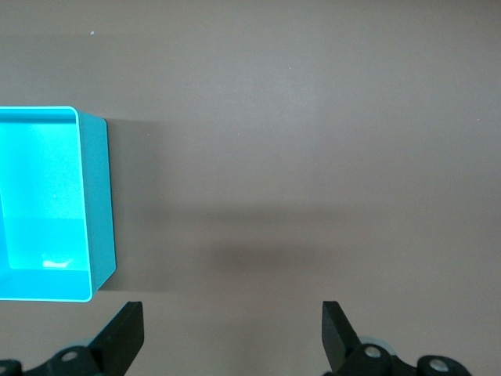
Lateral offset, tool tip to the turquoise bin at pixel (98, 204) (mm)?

left 261 millimeters

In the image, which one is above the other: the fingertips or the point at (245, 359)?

the fingertips

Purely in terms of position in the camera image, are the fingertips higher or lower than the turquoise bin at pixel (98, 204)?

lower

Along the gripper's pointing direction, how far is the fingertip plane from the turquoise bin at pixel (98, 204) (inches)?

about 14.4 inches

